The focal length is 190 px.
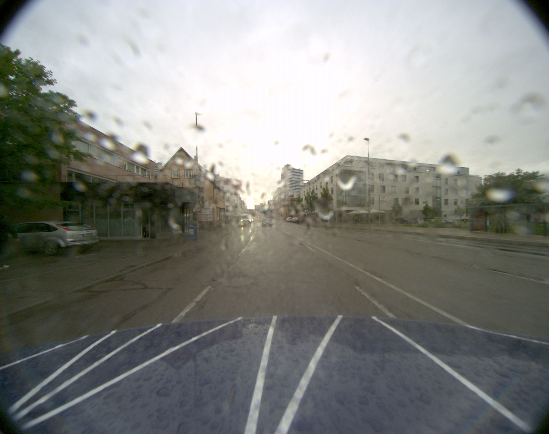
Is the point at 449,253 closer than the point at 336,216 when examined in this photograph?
Yes

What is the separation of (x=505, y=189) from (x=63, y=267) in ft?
104

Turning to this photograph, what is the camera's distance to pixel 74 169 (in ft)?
49.4

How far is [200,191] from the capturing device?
1527 cm

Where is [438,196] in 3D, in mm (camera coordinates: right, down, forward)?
(46225, -6295, 54556)

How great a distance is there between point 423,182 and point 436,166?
29.8 ft

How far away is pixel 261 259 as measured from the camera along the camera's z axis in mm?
8030

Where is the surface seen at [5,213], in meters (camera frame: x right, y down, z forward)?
(-19.26, -0.44, 13.73)

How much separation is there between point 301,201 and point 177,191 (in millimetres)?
56132

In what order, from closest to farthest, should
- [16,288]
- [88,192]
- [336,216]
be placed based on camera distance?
[16,288] < [88,192] < [336,216]

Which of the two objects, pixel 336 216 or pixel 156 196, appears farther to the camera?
pixel 336 216

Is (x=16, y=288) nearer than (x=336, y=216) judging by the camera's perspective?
Yes

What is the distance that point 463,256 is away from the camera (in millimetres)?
7458

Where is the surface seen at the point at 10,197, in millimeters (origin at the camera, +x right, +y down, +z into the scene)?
(-15920, -1278, 11576)

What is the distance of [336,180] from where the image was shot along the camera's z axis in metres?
48.3

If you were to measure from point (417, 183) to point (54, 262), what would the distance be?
65.5 m

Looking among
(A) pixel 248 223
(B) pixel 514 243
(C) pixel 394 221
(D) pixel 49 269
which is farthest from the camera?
(C) pixel 394 221

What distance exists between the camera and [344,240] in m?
13.8

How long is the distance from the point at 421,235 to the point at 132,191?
22114 millimetres

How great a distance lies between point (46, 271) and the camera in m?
6.52

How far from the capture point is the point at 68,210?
1437 centimetres

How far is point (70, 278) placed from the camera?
5.86m

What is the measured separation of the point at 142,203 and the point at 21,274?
10.3 metres
